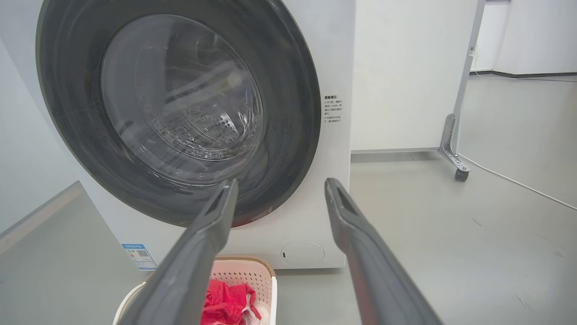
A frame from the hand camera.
- the spot at (382, 188) to the spot at (248, 176) straight line (inches): 28
- distance from the spot at (404, 252) to the spot at (427, 38) (inches): 32
- depth reading for the spot at (501, 214) (inches): 30
- deeper of the spot at (427, 38) and the spot at (404, 252): spot at (427, 38)
- distant one of the spot at (288, 87), the spot at (248, 176): spot at (248, 176)
- sensor-to-spot at (59, 130) distance (inches): 16
- the spot at (382, 188) distance from viewpoint (inches): 38
